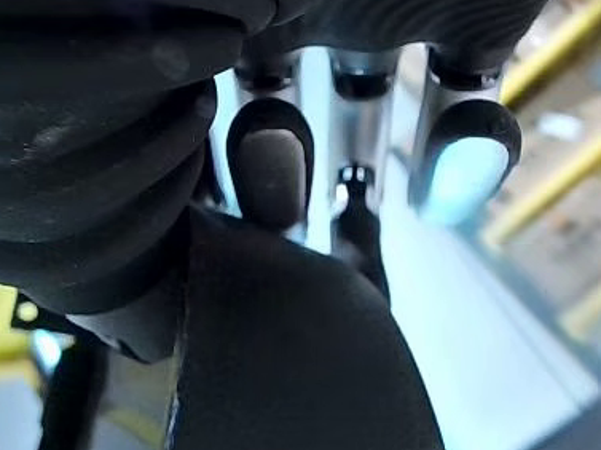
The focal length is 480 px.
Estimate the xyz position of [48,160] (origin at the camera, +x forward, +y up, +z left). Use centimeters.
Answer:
(5.9, 0.8, 3.1)

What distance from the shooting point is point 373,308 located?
9.0 centimetres

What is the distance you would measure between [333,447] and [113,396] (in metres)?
0.069

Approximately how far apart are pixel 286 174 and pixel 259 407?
63mm

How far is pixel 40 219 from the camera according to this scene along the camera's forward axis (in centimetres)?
6.3

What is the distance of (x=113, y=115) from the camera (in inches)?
2.31

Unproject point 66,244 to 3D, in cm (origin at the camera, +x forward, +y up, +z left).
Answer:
(7.0, -0.3, 3.5)

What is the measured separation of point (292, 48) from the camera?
0.103 metres

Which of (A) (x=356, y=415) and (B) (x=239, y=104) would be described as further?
(B) (x=239, y=104)

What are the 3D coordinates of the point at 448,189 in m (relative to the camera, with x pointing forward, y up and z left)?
(0.128, 0.009, -0.039)

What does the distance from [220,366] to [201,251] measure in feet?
0.080

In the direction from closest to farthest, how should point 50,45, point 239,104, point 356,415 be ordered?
point 50,45
point 356,415
point 239,104

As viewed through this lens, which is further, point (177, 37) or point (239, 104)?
point (239, 104)

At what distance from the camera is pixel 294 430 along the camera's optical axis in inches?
2.63

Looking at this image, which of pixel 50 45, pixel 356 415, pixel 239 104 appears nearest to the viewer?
pixel 50 45

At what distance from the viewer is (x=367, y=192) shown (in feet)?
0.467

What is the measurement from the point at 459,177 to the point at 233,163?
57 millimetres

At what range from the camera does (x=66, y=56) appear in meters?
0.049

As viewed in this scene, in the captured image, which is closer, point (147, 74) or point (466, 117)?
point (147, 74)

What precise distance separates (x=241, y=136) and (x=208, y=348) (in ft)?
0.178

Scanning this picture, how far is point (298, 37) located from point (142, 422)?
9.0cm

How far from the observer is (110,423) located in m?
0.111

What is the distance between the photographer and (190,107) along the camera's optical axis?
68 millimetres
